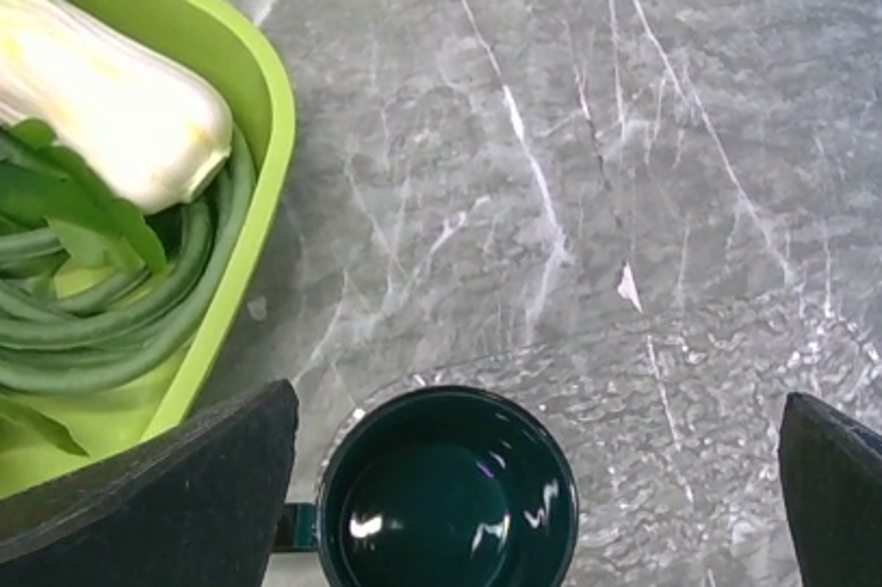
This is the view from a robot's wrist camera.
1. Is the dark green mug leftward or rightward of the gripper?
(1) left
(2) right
1
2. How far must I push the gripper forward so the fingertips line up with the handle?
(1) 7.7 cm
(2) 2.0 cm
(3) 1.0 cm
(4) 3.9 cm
4
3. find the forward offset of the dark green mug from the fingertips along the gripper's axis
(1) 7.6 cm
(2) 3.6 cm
1
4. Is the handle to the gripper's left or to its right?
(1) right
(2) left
2
